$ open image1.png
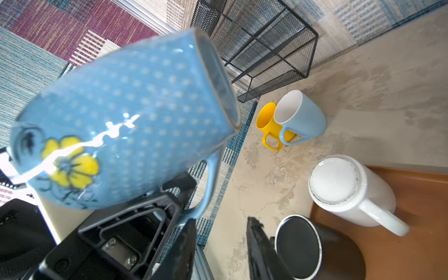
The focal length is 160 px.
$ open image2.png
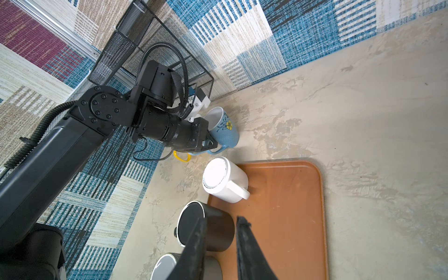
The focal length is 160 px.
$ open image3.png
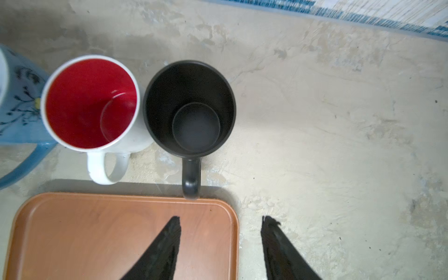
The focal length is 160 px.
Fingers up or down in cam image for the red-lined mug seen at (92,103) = Up
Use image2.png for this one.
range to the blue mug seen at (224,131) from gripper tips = 33.6 centimetres
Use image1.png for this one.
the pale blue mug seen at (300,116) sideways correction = Right 17.5 centimetres
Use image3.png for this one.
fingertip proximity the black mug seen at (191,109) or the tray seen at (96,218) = The black mug
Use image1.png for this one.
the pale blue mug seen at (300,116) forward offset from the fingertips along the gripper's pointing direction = 26.1 centimetres
